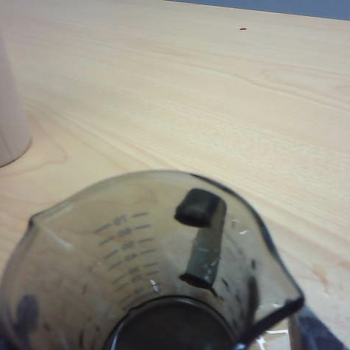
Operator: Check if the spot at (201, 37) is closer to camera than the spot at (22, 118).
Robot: No.
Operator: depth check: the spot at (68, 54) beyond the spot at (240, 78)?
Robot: Yes.
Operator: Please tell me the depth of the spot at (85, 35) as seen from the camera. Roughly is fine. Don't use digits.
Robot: Four hundred twenty-nine millimetres.
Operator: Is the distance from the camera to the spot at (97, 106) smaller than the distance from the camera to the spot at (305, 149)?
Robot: No.
